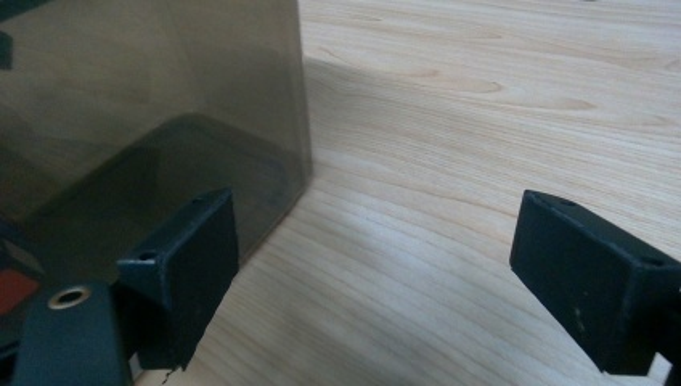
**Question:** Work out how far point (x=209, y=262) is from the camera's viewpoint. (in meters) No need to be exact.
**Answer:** ~0.08 m

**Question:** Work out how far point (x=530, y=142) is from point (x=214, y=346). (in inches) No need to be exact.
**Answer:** ~7 in

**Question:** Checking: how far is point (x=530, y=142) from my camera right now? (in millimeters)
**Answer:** ~185 mm

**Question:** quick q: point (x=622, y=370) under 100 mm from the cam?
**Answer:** Yes

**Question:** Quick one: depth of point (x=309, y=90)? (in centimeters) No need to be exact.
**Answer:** ~24 cm

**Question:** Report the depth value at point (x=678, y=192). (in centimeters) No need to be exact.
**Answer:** ~16 cm

